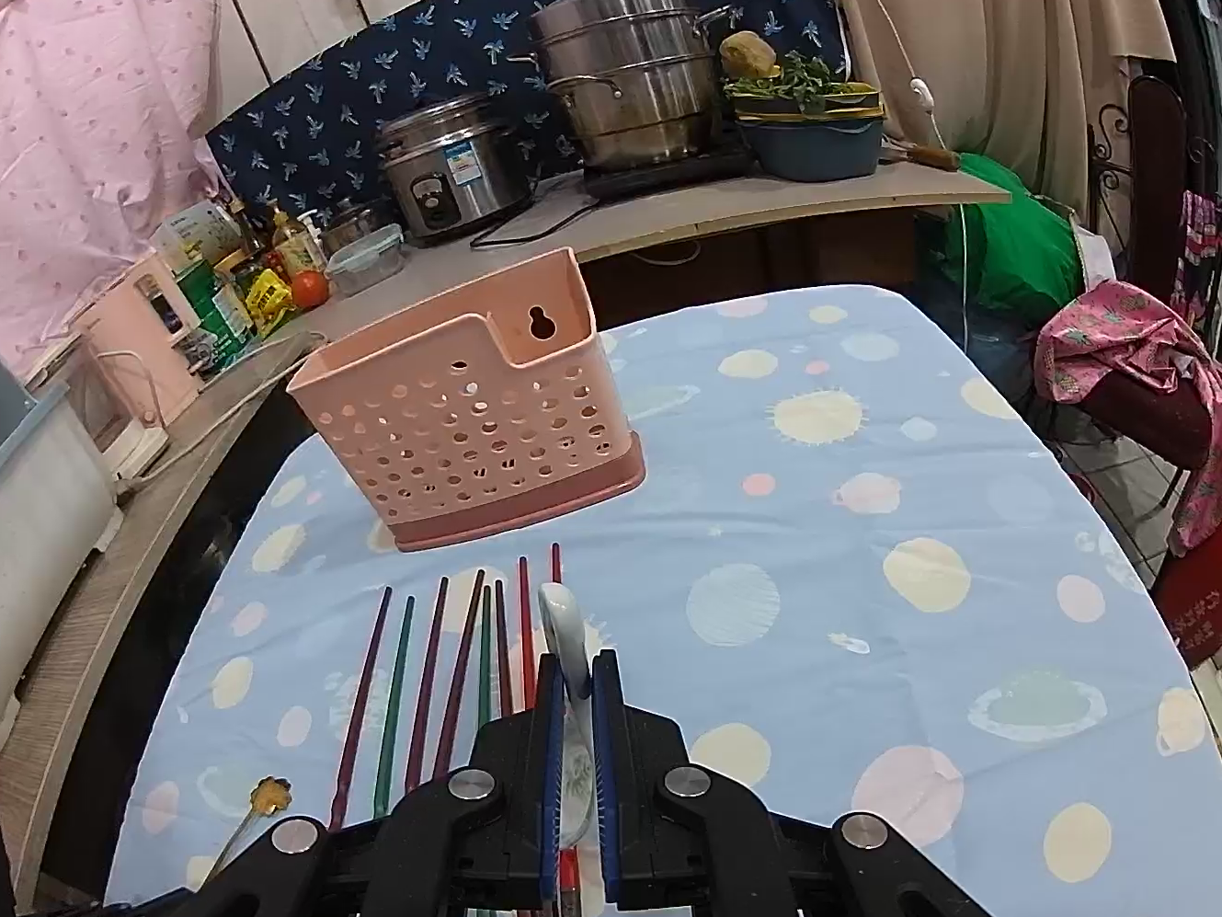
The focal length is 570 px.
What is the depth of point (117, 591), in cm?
39.2
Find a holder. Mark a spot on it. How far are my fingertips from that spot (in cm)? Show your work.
Where the fingertips would meet: pixel (583, 689), depth: about 12.9 cm
Holder: pixel (464, 410), depth: about 31.4 cm
Forward = object depth - fingertip depth = 31.4 - 12.9 = 18.5 cm
Right of the fingertips: about -6.6 cm
Down from the fingertips: about -10.5 cm
Straight-line distance = sqrt(forward^2 + right^2 + down^2) = sqrt(18.5^2 + (-6.6)^2 + (-10.5)^2) = 22.3 cm
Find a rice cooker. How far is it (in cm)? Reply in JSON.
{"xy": [455, 161], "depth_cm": 80.7}
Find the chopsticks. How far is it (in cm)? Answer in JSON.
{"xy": [427, 691], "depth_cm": 29.9}
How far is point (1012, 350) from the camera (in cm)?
80.3
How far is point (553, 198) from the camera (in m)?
0.94
